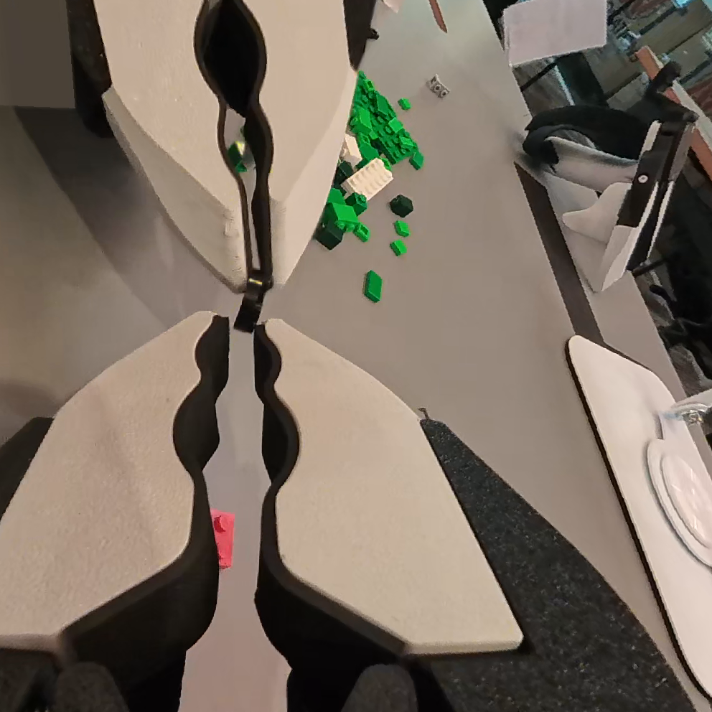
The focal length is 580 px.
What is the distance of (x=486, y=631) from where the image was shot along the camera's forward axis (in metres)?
0.068

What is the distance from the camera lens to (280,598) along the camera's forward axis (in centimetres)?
6.9

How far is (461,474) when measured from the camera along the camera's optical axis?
0.293 feet

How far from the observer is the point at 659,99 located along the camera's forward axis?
524 mm

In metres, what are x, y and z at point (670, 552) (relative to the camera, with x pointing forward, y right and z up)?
(0.390, 0.180, -0.119)

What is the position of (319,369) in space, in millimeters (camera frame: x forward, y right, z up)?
(107, -8, -3)

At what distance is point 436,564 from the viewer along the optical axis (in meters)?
0.074

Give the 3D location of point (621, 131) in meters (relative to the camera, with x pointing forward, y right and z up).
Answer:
(0.531, 0.206, 0.181)

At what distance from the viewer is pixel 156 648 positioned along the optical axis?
2.60 inches

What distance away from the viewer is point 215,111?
0.432 ft

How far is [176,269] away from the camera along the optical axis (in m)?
0.202

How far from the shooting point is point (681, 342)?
2.445 metres

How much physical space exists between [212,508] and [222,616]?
3.1 cm
